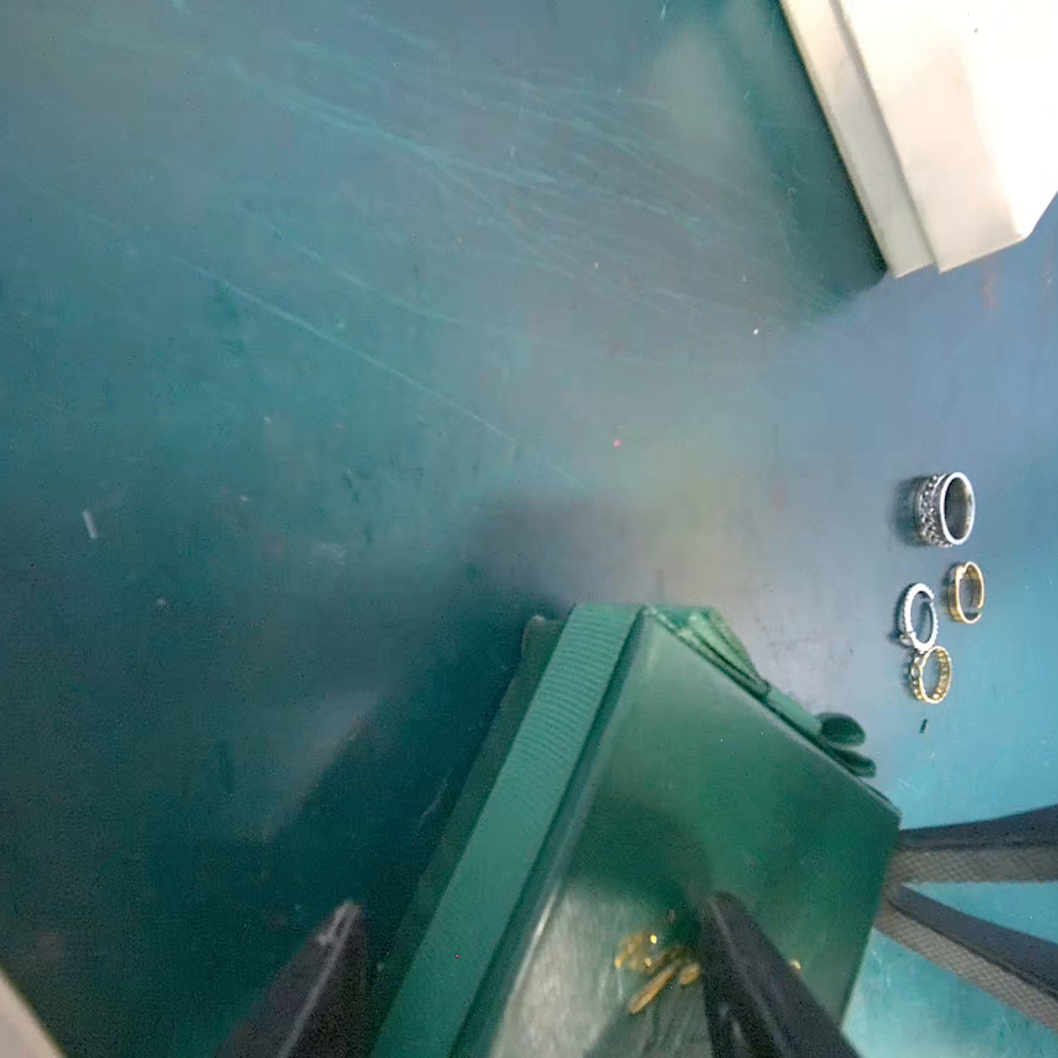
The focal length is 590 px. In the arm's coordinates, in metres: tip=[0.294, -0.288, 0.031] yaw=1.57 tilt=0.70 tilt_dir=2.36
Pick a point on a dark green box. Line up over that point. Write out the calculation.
Dark green box: pixel (661, 778)
Spot straight below the gripper: (538, 893)
Gap right in the image ~ 0.015 m
Gap up in the image ~ 0.019 m
Image right, in the arm's axes = (cos(yaw), sin(yaw)) = (cos(1.57), sin(1.57)) = (0.001, 1.000)
Image up, in the arm's axes = (-sin(yaw), cos(yaw)) = (-1.000, 0.001)
Move = gap right * image right + gap up * image up = 0.015 * (0.001, 1.000) + 0.019 * (-1.000, 0.001) = (-0.019, 0.015) m
New position = tip + move = (0.294, -0.288) + (-0.019, 0.015) = (0.275, -0.273) m
Length of the move = sqrt((-0.019)**2 + 0.015**2) = 0.024 m
Lined up before moving (within 0.02 m)? 0.024 >= 0.02, so no
